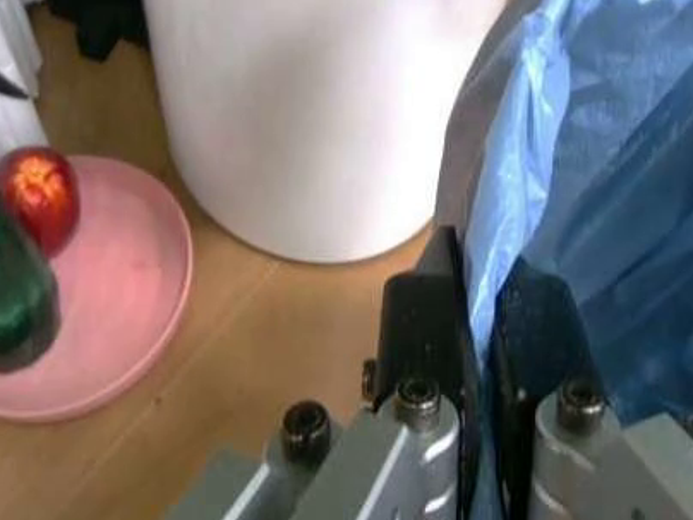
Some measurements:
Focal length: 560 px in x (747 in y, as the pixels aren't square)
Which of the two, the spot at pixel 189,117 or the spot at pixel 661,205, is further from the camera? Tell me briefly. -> The spot at pixel 189,117 is the more distant one.
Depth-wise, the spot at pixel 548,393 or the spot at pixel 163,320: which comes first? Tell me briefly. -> It looks like the spot at pixel 548,393 is nearer.
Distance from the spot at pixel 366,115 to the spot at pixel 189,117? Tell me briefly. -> I'd say 17.4 cm.
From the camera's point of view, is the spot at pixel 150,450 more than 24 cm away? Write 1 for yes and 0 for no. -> 1
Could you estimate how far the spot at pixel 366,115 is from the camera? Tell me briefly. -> Depth: 47.6 cm.
